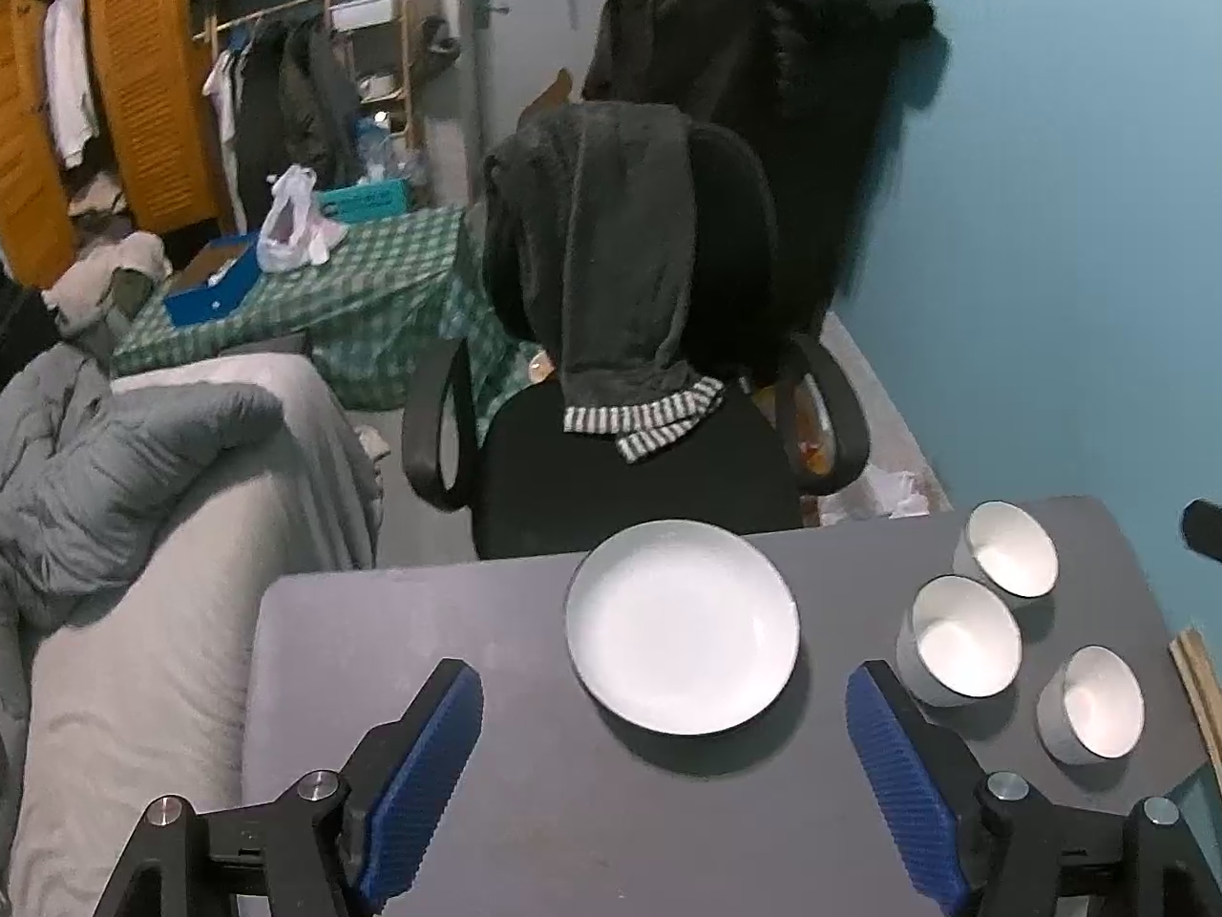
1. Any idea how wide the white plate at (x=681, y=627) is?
17.3cm
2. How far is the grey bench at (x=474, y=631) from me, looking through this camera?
44.2cm
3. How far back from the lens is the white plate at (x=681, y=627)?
45.3cm
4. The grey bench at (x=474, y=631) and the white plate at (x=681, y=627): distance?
16.5cm
